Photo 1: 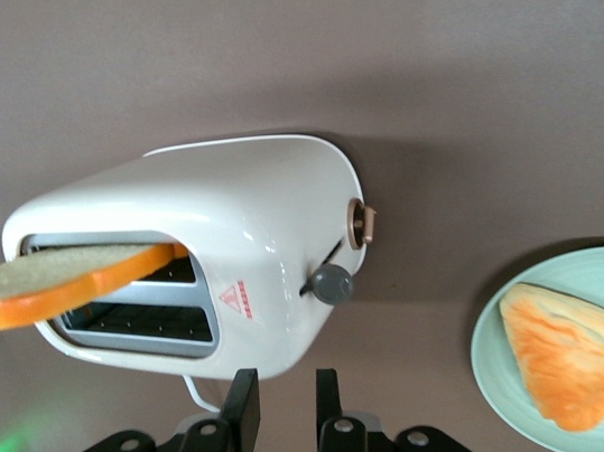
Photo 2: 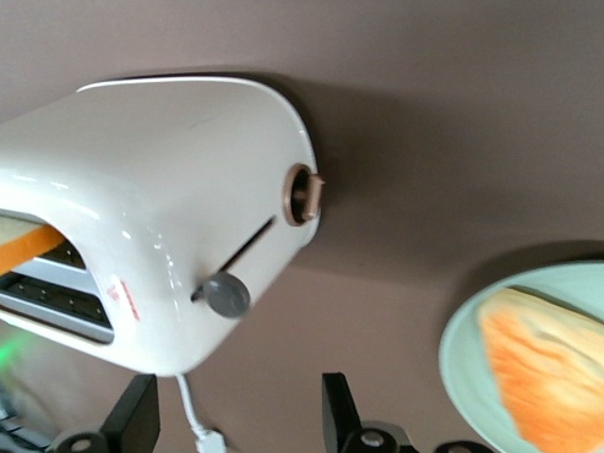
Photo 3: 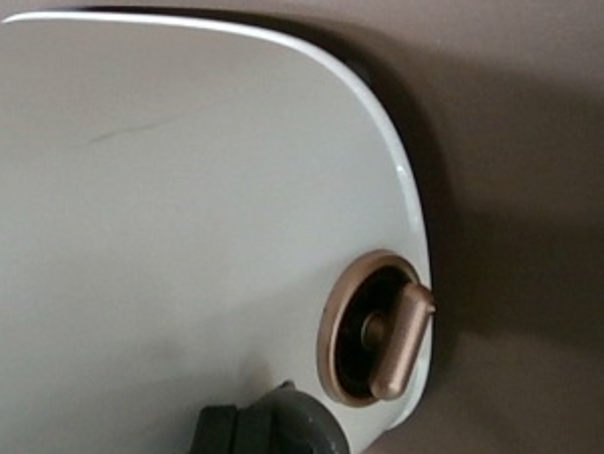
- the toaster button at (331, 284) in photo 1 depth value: 0.234 m
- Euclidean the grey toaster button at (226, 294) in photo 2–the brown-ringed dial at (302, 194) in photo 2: 0.098 m
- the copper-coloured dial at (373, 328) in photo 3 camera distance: 0.193 m
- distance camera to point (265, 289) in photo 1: 0.232 m
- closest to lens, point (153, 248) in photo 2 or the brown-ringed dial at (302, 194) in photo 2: Point (153, 248) in photo 2
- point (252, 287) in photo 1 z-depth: 0.232 m
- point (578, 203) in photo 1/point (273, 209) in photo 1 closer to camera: Point (273, 209) in photo 1
